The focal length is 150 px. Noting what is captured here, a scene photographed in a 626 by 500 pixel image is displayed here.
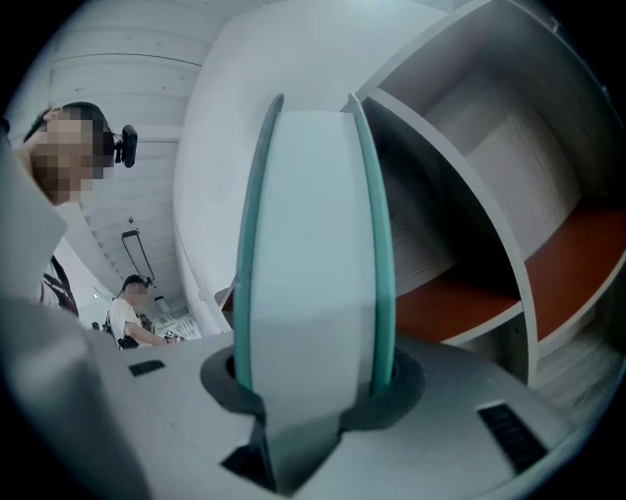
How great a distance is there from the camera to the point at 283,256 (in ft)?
0.20

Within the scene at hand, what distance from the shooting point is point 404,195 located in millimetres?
197

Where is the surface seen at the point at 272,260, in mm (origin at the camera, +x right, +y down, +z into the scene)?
(-17, 4, 61)

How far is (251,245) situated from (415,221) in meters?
0.23

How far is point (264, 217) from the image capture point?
0.212 ft

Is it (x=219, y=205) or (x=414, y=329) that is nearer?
(x=414, y=329)

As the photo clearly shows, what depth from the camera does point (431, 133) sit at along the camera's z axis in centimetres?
6.9

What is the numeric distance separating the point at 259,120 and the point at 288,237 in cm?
44.6

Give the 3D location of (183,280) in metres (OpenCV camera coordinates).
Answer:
(-2.285, 0.535, 2.117)

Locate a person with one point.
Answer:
(132, 304)

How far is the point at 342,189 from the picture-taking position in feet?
0.23

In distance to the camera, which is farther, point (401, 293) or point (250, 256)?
point (401, 293)

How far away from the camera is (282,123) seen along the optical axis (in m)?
0.08

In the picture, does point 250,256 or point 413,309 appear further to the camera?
point 413,309

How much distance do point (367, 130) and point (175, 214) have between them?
82.45 inches

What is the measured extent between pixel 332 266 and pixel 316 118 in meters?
0.10

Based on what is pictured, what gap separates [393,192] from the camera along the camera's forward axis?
0.20 metres

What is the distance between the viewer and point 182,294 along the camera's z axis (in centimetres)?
306.6
